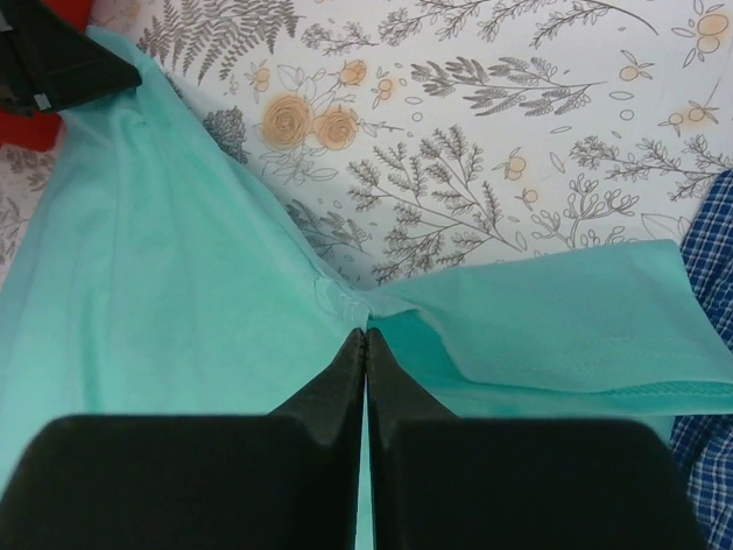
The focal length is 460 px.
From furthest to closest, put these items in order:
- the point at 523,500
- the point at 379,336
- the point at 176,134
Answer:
the point at 176,134 → the point at 379,336 → the point at 523,500

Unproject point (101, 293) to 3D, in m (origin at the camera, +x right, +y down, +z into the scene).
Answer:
(-0.215, 0.015, 0.371)

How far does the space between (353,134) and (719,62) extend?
0.20 metres

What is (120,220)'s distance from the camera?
1.174ft

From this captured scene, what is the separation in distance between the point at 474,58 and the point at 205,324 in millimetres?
246

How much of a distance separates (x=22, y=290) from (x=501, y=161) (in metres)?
0.42

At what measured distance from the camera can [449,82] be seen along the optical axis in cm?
28.0

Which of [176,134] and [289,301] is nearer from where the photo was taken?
[289,301]

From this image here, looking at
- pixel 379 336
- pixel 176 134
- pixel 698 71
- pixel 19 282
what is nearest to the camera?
pixel 379 336

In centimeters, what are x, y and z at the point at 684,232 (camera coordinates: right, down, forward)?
(16.1, -2.2, 22.8)

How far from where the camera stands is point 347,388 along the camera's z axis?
0.307 feet

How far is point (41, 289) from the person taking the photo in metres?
0.40

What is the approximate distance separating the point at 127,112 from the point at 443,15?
252 millimetres

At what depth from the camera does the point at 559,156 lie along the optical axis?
25.3 cm

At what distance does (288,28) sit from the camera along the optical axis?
12.85 inches

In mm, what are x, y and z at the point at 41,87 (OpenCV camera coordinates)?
(-217, -125, 304)

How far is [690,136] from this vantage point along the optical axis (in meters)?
0.23

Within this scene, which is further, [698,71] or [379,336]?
[698,71]

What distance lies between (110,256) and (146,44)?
0.18 m

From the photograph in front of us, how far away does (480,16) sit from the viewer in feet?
0.90

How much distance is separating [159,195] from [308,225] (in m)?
0.13

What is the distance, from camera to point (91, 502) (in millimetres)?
30

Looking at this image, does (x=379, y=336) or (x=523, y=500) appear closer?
(x=523, y=500)
